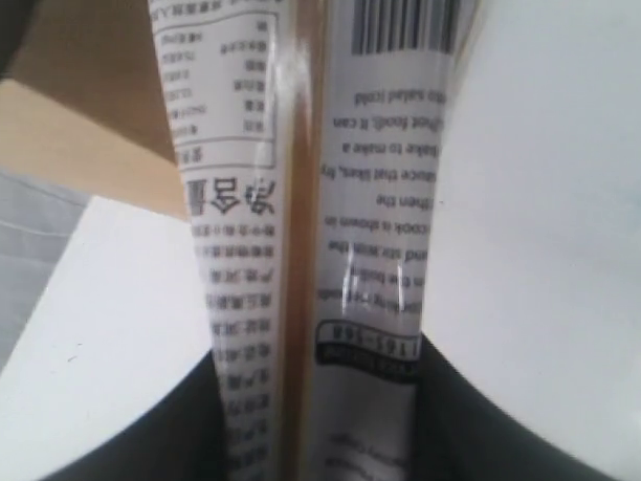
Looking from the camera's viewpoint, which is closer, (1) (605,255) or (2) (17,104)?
(2) (17,104)

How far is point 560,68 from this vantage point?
368mm

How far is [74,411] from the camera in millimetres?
485

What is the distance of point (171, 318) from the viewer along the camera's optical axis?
46.5 cm

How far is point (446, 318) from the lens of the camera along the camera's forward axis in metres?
0.362

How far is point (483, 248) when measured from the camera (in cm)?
36.2

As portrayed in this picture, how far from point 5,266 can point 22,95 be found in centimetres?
50.7

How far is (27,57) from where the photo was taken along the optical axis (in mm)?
160

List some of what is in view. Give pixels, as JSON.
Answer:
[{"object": "noodle packs", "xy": [318, 254]}]

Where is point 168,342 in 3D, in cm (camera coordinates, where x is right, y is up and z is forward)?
(-13.5, -9.0, 46.0)

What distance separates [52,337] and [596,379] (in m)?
0.478

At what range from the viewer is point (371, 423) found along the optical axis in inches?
3.05

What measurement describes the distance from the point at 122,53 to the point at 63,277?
0.418m

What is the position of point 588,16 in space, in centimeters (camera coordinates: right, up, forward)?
(19.1, 16.1, 36.8)

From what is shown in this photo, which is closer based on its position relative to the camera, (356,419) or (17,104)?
(356,419)

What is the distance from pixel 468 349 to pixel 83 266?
1.268 ft

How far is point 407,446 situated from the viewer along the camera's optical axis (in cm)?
7.2
